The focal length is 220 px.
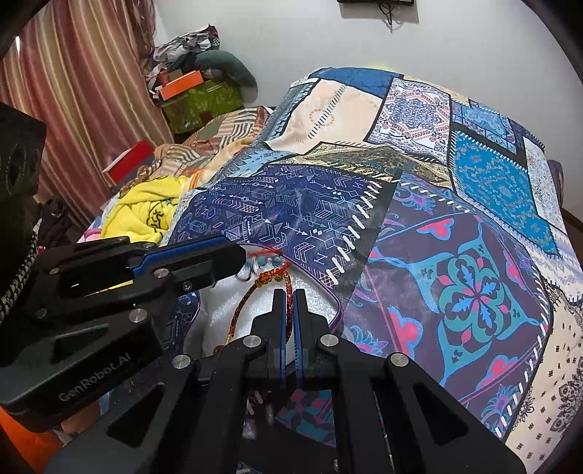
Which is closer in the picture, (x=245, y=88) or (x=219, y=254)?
(x=219, y=254)

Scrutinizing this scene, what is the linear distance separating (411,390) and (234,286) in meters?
0.127

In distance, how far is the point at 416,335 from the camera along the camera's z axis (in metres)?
0.120

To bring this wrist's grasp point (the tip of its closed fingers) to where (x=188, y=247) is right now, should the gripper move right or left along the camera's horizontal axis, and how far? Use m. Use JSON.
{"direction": "left", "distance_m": 0.052}

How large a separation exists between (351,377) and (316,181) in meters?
0.176

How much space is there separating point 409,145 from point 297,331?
0.408 meters

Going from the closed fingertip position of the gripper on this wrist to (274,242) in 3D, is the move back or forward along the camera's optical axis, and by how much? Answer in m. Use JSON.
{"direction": "forward", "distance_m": 0.055}

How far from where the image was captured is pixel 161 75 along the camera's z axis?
105.1cm

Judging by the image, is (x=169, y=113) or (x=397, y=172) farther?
(x=169, y=113)

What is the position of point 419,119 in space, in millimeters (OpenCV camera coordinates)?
(300, -269, 379)

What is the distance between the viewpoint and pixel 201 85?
43.54 inches

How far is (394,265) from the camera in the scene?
0.148 metres

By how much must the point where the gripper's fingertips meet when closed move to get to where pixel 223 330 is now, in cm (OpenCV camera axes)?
(-4.0, 2.0, 0.2)

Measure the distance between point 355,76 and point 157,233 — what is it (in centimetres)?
59.6

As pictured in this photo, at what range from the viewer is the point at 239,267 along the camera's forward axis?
12.1 cm

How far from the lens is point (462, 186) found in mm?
234

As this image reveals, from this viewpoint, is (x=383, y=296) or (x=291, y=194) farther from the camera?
(x=291, y=194)

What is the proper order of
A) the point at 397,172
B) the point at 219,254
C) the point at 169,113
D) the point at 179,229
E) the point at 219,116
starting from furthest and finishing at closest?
the point at 169,113, the point at 219,116, the point at 179,229, the point at 397,172, the point at 219,254

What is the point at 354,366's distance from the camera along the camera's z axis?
0.207ft

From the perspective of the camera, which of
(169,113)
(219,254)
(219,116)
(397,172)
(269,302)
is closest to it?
(219,254)

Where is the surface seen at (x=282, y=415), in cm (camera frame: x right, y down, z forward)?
(-0.1, 10.9, 11.0)

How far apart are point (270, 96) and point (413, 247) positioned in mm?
1609

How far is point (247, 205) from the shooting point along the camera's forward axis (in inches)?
8.50

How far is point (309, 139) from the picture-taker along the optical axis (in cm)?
40.2

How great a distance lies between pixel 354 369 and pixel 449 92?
0.715 m

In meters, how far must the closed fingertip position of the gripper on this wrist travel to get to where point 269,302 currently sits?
0.015

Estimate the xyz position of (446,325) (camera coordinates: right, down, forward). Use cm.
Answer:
(10.8, 5.6, 11.3)
